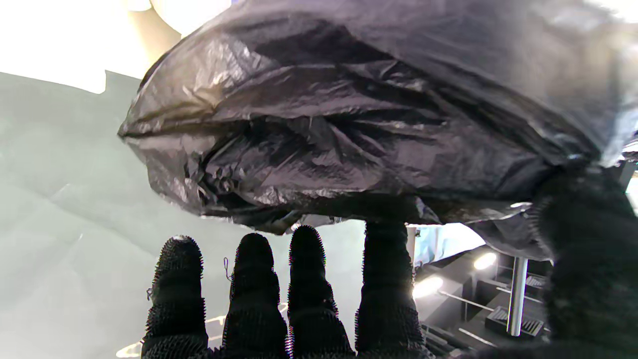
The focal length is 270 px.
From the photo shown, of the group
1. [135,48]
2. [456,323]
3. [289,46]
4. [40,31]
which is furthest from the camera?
[456,323]

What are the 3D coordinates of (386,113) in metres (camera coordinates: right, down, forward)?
(0.019, -0.018, 0.072)

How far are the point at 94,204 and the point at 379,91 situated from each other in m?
0.528

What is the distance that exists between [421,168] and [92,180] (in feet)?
1.740

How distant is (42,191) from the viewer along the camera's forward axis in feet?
1.291

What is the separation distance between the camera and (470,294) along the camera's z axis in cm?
524.0

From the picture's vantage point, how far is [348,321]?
95.7cm

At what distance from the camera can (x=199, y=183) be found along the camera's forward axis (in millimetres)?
89

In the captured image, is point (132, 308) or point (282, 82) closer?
point (282, 82)

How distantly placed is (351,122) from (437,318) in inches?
211.58

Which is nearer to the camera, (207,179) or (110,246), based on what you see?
(207,179)

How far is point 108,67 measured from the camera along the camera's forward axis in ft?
1.463

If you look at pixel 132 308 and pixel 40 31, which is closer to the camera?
pixel 40 31

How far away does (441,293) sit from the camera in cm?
503.7

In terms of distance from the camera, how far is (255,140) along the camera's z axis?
8.0cm

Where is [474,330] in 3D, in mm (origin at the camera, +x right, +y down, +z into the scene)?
(2396, 2175, 3991)

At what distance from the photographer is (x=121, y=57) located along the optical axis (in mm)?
459

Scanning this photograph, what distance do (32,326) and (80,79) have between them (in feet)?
1.241

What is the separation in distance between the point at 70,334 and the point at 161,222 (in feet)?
0.699

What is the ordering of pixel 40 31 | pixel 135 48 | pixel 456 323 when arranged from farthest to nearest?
pixel 456 323 > pixel 135 48 > pixel 40 31

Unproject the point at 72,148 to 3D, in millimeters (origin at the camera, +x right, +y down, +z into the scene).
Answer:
(-372, -53, 417)

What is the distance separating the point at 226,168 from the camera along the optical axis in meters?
0.083

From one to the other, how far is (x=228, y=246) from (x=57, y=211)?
0.305 meters
